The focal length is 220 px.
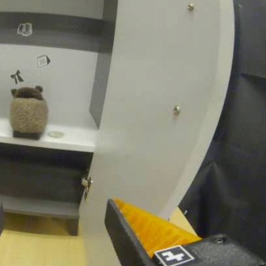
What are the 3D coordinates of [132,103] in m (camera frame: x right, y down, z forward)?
(0.001, -0.041, 0.261)

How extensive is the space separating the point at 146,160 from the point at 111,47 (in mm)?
345

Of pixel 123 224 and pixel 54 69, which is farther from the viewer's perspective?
pixel 54 69

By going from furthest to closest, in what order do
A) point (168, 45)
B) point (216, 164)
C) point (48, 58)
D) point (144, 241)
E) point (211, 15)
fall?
point (216, 164), point (48, 58), point (168, 45), point (211, 15), point (144, 241)

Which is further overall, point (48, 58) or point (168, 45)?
point (48, 58)

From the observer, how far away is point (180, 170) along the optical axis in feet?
0.53

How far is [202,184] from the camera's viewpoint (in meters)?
1.27

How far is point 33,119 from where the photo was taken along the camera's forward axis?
1.125 feet

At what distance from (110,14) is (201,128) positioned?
0.47 metres

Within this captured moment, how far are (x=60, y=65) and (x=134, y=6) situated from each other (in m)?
0.40

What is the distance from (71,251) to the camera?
0.45 metres

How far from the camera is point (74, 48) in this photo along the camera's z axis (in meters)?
0.56

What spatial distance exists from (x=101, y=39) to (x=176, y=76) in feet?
1.54

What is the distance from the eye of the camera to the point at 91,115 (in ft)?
1.97

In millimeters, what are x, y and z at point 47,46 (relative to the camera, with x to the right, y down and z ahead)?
(-234, -294, 533)

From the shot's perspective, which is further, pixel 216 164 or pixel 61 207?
pixel 216 164

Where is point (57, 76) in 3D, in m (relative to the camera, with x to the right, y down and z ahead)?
(-0.220, -0.193, 0.582)

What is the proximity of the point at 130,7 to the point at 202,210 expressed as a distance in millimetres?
1328

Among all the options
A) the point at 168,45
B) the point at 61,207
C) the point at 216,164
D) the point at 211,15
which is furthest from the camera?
the point at 216,164

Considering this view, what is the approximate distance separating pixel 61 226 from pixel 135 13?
0.59m

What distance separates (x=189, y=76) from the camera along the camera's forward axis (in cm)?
15.8

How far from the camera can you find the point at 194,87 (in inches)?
6.01

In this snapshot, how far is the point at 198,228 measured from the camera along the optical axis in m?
1.24
